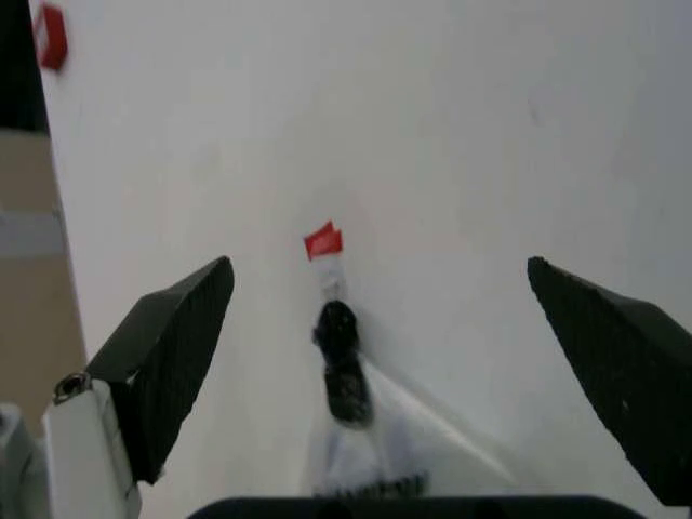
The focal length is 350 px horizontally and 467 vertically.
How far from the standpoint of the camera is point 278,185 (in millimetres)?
498

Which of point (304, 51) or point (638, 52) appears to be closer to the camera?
point (638, 52)

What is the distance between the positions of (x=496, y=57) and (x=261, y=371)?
0.434 m

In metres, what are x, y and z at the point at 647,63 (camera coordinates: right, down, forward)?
(0.241, -0.119, 0.275)

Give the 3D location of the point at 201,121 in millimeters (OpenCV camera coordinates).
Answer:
(-238, -177, 582)

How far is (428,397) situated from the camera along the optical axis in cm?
38.1

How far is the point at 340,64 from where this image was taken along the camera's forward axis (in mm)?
433

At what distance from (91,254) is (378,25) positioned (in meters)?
0.802

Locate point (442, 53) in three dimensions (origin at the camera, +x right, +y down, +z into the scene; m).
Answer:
(0.103, -0.164, 0.363)

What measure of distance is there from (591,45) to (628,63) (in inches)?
1.15

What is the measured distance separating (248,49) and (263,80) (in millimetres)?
49

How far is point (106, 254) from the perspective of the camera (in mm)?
789

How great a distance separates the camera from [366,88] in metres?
0.415

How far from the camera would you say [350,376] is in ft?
1.350

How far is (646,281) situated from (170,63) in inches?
27.86

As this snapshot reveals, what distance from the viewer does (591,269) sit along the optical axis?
0.301 metres

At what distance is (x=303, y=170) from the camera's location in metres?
0.472

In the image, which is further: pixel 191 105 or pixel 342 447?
pixel 191 105

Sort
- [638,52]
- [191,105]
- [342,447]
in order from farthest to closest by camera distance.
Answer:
[191,105], [342,447], [638,52]

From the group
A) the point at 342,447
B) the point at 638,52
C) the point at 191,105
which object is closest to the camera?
the point at 638,52

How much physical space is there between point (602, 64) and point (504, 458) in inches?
11.03

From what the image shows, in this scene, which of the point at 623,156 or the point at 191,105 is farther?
the point at 191,105

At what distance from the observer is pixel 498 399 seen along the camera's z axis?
346 millimetres
